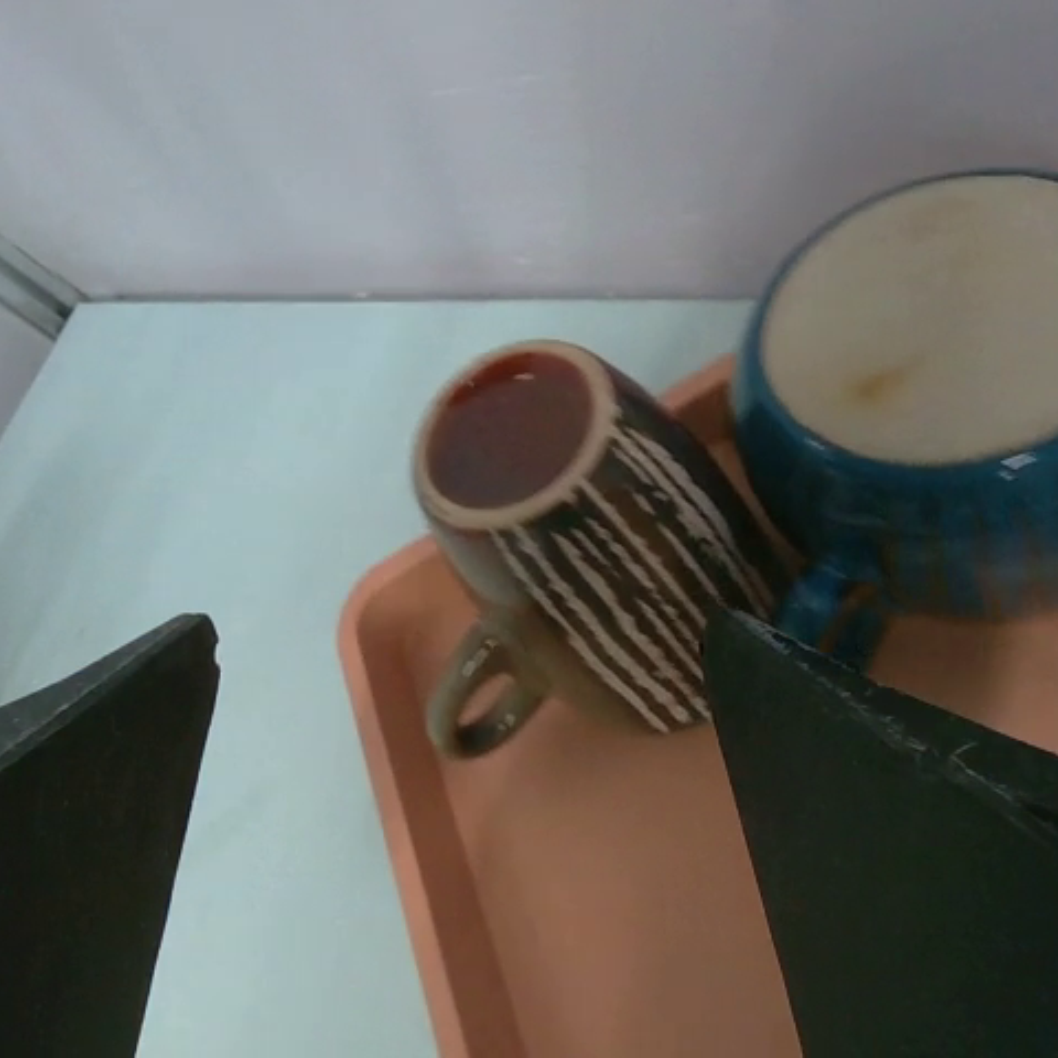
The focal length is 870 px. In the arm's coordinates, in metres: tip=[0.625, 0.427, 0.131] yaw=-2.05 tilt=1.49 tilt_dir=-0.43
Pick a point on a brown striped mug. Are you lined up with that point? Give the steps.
Brown striped mug: pixel (598, 541)
Spot straight below the gripper: (604, 733)
Error right in the image ~ 0.024 m
Error up in the image ~ 0.012 m
Image right, in the arm's axes = (cos(yaw), sin(yaw)) = (cos(-2.05), sin(-2.05)) = (-0.461, -0.887)
Image up, in the arm's axes = (-sin(yaw), cos(yaw)) = (0.887, -0.461)
Move = error right * image right + error up * image up = 0.024 * (-0.461, -0.887) + 0.012 * (0.887, -0.461) = (0.000, -0.027) m
Target = tip + move = (0.625, 0.427) + (0.000, -0.027) = (0.625, 0.400) m
Length of the move = sqrt(0.000**2 + (-0.027)**2) = 0.027 m
Lined up (within 0.02 m)? 0.027 >= 0.02, so no
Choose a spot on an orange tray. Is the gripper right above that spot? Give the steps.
Orange tray: pixel (631, 929)
Spot straight below the gripper: (604, 733)
Error right in the image ~ -0.006 m (as if seen from straight overhead; perspective puts the point's pixel right of the landing spot)
Error up in the image ~ -0.038 m
Image right, in the arm's axes = (cos(yaw), sin(yaw)) = (cos(-2.05), sin(-2.05)) = (-0.461, -0.887)
Image up, in the arm's axes = (-sin(yaw), cos(yaw)) = (0.887, -0.461)
Move = error right * image right + error up * image up = -0.006 * (-0.461, -0.887) + (-0.038) * (0.887, -0.461) = (-0.031, 0.023) m
Target = tip + move = (0.625, 0.427) + (-0.031, 0.023) = (0.594, 0.450) m
Length of the move = sqrt((-0.031)**2 + 0.023**2) = 0.039 m
Lined up (within 0.02 m)? 0.039 >= 0.02, so no
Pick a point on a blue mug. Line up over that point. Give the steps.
Blue mug: pixel (951, 386)
Spot straight below the gripper: (604, 733)
Error right in the image ~ 0.086 m
Error up in the image ~ 0.032 m
Image right, in the arm's axes = (cos(yaw), sin(yaw)) = (cos(-2.05), sin(-2.05)) = (-0.461, -0.887)
Image up, in the arm's axes = (-sin(yaw), cos(yaw)) = (0.887, -0.461)
Move = error right * image right + error up * image up = 0.086 * (-0.461, -0.887) + 0.032 * (0.887, -0.461) = (-0.011, -0.091) m
Target = tip + move = (0.625, 0.427) + (-0.011, -0.091) = (0.614, 0.336) m
Length of the move = sqrt((-0.011)**2 + (-0.091)**2) = 0.092 m
Already lined up (within 0.02 m)? 0.092 >= 0.02, so no
